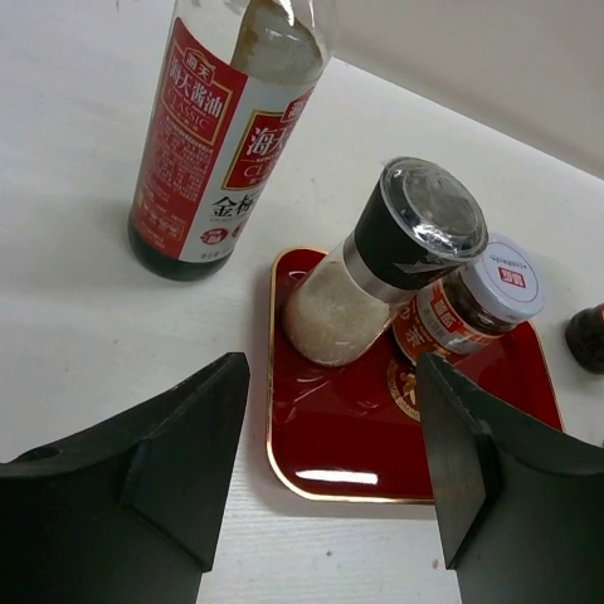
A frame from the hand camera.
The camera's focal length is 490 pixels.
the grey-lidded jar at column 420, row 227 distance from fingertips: 9.9 centimetres.
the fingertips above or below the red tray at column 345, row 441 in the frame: Above.
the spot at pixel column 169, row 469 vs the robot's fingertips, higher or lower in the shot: Lower.
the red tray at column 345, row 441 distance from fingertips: 16.7 centimetres.
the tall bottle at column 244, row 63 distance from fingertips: 11.9 centimetres.
